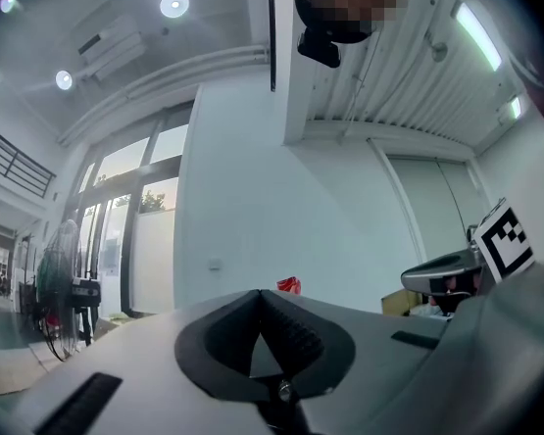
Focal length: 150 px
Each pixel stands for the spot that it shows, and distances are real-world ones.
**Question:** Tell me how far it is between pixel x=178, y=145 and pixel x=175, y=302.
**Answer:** ~2.33 m.

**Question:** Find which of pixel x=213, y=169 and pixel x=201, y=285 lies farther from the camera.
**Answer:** Pixel x=213, y=169.

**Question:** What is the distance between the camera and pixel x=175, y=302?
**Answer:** ~1.01 m.

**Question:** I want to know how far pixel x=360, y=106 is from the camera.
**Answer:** ~1.55 m.

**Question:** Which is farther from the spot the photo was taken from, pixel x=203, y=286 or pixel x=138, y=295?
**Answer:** Pixel x=138, y=295.

